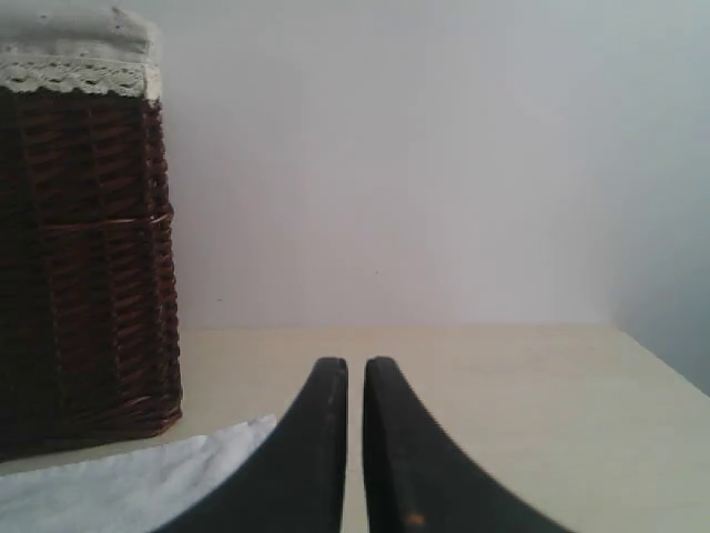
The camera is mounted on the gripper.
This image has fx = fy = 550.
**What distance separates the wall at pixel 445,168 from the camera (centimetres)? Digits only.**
70.8

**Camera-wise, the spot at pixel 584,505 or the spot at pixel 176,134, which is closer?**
spot at pixel 584,505

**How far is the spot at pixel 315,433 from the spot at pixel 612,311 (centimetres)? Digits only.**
81.1

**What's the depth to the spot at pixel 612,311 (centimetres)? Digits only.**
79.7

